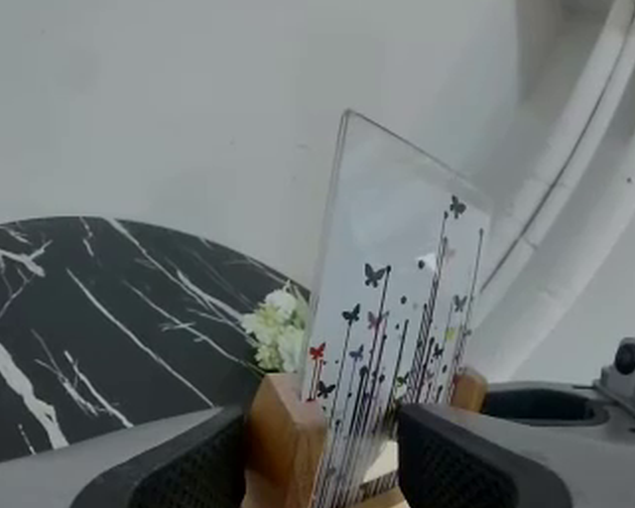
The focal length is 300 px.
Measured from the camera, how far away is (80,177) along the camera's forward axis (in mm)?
477

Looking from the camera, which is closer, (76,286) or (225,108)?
(76,286)

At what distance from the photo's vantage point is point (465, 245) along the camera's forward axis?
0.340 ft

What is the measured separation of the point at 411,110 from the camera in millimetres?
729

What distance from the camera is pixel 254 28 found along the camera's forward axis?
49.3 centimetres

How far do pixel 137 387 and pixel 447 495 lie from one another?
31.6 centimetres

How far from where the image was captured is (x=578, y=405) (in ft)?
0.40

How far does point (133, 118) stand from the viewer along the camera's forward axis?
1.569 feet

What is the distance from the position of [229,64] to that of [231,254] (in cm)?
39.5

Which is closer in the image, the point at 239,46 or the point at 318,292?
the point at 318,292

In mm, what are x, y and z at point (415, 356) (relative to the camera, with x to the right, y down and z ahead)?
(34, 35, 97)

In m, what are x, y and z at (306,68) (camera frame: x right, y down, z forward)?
(-0.022, -0.390, 0.574)

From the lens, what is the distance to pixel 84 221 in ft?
1.52

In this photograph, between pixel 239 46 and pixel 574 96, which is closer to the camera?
pixel 239 46

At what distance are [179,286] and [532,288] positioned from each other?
718 millimetres

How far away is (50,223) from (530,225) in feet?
3.18

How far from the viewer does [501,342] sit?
0.61 metres

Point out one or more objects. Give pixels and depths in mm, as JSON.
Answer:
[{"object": "wooden end block", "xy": [284, 461], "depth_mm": 68}]
